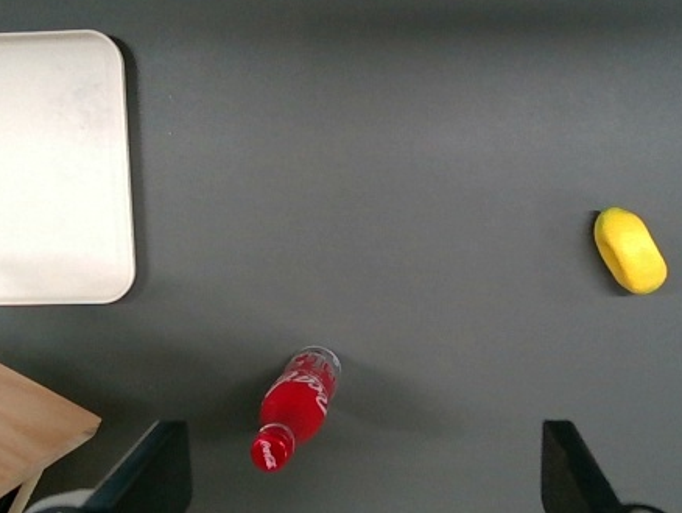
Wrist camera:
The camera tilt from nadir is 10 deg.
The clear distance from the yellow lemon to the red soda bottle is 26.6 centimeters.
